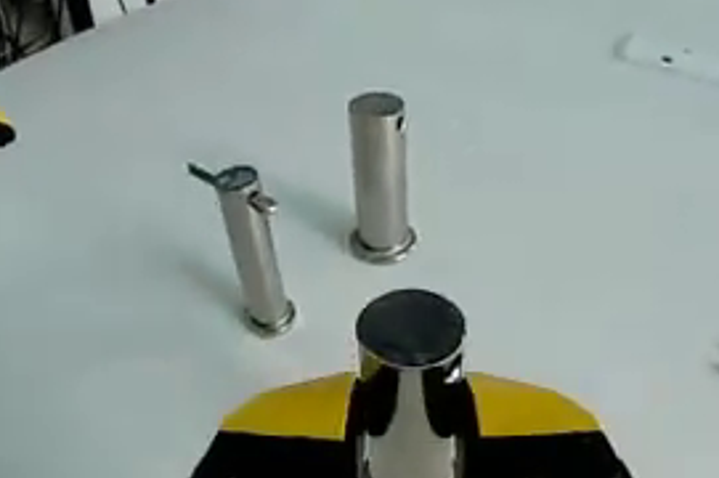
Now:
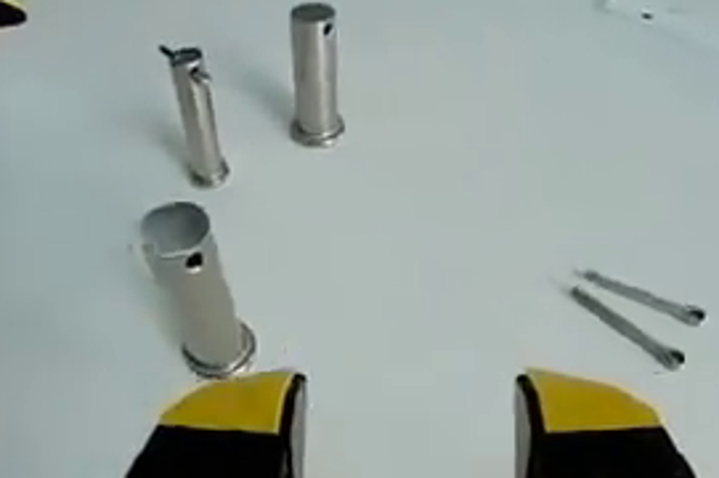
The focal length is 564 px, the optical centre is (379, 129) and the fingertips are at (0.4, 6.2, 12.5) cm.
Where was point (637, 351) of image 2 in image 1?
out of view
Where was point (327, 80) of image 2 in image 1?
[397, 184]
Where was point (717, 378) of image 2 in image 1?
out of view
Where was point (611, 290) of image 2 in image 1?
out of view
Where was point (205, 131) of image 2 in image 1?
[265, 266]
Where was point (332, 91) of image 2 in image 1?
[403, 196]
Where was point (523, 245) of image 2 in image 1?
[659, 330]
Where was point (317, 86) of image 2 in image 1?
[386, 192]
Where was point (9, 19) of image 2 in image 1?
out of view
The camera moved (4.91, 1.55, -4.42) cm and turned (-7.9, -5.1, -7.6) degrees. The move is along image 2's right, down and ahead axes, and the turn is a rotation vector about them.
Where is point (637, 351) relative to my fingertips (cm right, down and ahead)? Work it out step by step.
In image 1: out of view, so can't triangulate
Estimated depth ≈ 17.7 cm
Right of the camera ≈ 9.3 cm
Down from the camera ≈ 8.0 cm
Offset = (right, down, depth) - fingertips = (9.3, 8.0, 17.7) - (0.4, 6.2, 12.5) = (8.9, 1.8, 5.2) cm
Between the fingers? no
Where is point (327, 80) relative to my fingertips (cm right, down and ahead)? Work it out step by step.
In image 1: (397, 184)
Lens distortion: small
Corrected for the turn = (397, 184) rotated by (7.9, 5.1, 7.6) degrees = (445, 112)
Disparity in x = 445 - 327 = 118 px
Pixels from centre = 445 - 379 = 66 px
Depth = (focal length * move right - pixels from centre * move ahead) / disparity = (564 * 4.91 - 66 * (-4.42)) / 118 = (2769.24 - (-291.72)) / 118 = 3060.96 / 118 = 25.9 cm
Right of the camera = (x - centre x) * depth / focal length = (327 - 379) * 25.9 / 564 = -2.4 cm
Down from the camera = (y - centre y) * depth / focal length = (80 - 129) * 25.9 / 564 = -2.3 cm
Offset = (right, down, depth) - fingertips = (-2.4, -2.3, 25.9) - (0.4, 6.2, 12.5) = (-2.8, -8.5, 13.4) cm
Between the fingers? no
